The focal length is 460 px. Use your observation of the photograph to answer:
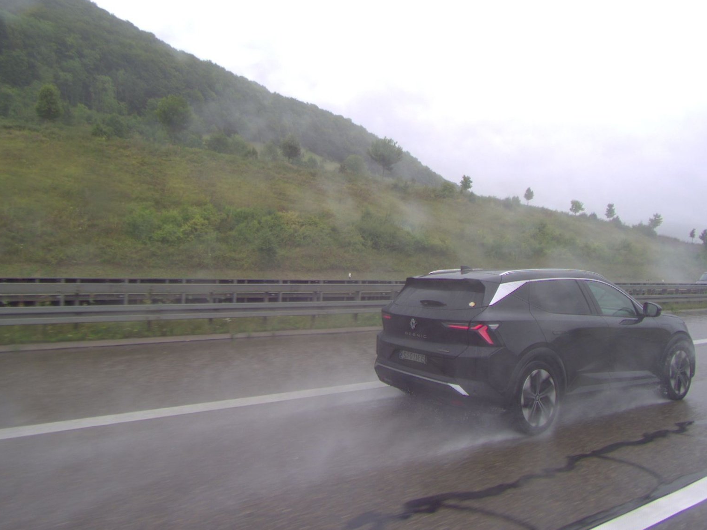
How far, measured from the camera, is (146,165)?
47558mm

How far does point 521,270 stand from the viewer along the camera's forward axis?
53.5 metres

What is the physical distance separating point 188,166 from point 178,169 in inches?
60.9

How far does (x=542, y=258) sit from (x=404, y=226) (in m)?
21.4

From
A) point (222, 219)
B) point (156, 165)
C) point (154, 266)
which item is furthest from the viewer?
point (156, 165)

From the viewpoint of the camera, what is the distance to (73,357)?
844cm

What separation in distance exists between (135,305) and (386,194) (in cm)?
5952

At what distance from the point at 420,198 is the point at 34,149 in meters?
49.9

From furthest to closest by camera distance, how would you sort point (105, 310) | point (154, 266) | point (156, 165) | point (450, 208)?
1. point (450, 208)
2. point (156, 165)
3. point (154, 266)
4. point (105, 310)

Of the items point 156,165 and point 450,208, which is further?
point 450,208

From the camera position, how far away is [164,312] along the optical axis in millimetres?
9281

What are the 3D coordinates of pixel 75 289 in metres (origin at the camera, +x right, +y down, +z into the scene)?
(-5.34, 0.45, 8.50)

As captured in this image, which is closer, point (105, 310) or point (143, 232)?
point (105, 310)

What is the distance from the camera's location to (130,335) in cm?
898

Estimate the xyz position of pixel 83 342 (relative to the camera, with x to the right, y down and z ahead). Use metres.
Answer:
(-5.12, 1.41, 8.39)

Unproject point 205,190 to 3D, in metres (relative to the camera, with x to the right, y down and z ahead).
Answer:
(-15.10, -7.27, 45.99)

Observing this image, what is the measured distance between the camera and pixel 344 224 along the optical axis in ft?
147

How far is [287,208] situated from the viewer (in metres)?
47.9

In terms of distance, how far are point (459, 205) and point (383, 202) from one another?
16787mm

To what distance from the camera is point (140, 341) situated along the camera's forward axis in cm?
892

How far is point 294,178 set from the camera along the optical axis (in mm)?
58619

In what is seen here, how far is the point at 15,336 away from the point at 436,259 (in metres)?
41.3

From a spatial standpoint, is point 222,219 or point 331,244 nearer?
point 222,219
